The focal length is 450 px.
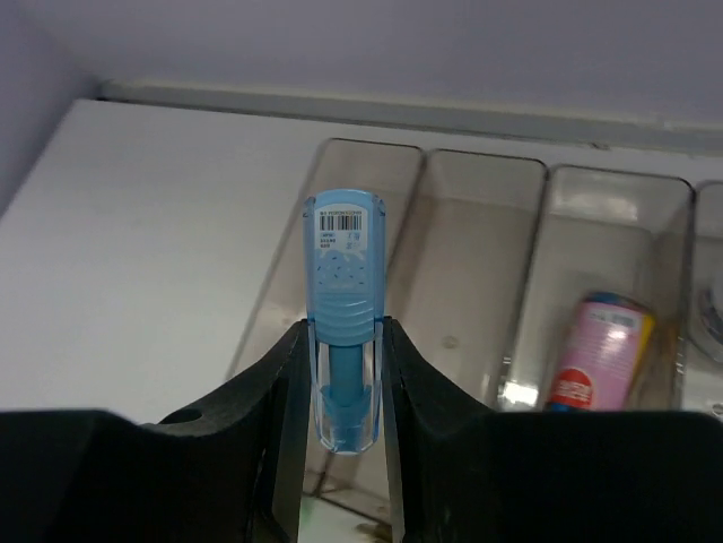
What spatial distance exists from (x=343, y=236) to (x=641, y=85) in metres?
0.32

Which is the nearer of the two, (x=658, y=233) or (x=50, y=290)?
(x=658, y=233)

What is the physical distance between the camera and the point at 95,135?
1.690ft

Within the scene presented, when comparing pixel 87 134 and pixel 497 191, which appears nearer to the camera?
pixel 497 191

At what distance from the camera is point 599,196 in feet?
1.08

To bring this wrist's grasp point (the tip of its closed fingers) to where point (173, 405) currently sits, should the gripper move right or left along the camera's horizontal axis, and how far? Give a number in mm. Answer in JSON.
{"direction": "left", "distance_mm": 144}

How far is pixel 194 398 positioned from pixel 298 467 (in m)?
0.27

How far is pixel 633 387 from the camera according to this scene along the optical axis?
0.27 m

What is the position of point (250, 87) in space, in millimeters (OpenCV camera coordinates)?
(-128, -211, 502)

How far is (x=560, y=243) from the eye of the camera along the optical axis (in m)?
0.32

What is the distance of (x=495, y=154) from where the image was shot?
0.36 meters

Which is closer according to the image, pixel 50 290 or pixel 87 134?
pixel 50 290

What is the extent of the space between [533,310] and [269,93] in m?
0.36

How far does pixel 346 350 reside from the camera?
13.4 cm

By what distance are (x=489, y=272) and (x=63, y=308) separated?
389 mm

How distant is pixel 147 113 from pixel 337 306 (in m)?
0.48

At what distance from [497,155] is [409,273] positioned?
122mm

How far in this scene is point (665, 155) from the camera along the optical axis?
1.101 feet

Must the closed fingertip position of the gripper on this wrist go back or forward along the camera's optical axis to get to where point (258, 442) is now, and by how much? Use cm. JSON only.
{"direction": "back", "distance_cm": 7.9}

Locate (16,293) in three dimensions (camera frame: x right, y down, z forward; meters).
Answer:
(-0.349, 0.019, 0.443)

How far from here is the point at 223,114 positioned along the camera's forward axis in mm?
474

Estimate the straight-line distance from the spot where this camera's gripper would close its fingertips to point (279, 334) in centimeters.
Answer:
21.3

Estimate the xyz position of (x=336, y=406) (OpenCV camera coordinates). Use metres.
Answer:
(-0.008, 0.040, 0.136)

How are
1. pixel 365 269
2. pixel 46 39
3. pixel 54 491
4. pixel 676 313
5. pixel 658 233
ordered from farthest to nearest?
pixel 46 39 → pixel 658 233 → pixel 676 313 → pixel 365 269 → pixel 54 491

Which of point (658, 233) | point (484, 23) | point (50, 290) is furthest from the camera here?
point (50, 290)

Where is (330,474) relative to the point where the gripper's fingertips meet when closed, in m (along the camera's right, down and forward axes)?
(-0.017, 0.114, 0.148)

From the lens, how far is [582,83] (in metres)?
0.35
